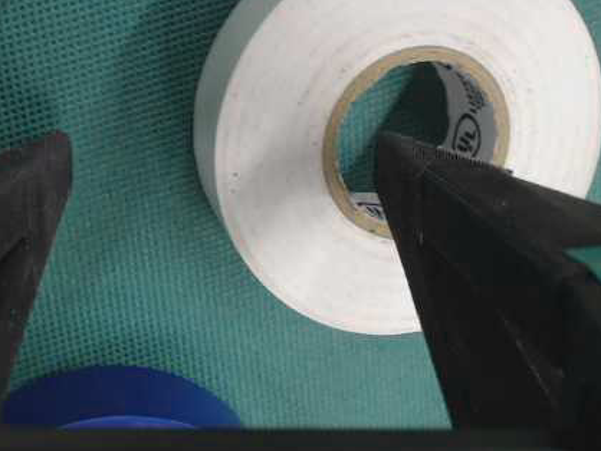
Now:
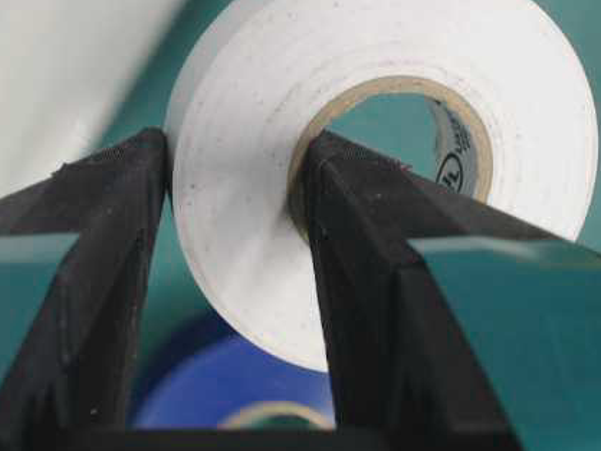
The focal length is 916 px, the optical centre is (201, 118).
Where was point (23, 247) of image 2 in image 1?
on the gripper
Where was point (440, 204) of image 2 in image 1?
on the gripper
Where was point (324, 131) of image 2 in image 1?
moved
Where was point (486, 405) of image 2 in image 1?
on the gripper
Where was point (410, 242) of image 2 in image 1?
on the gripper
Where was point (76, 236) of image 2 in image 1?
on the gripper
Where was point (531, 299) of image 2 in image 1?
on the gripper
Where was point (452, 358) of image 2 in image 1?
on the gripper
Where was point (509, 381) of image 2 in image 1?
on the gripper
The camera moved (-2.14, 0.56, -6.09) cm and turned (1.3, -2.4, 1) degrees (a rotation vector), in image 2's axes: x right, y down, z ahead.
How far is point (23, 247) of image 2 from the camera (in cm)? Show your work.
Match in image 1: it moves with the camera, so can't triangulate
Depth ≈ 9.2 cm
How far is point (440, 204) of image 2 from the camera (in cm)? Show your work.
Match in image 1: it moves with the camera, so can't triangulate
Depth ≈ 10.4 cm
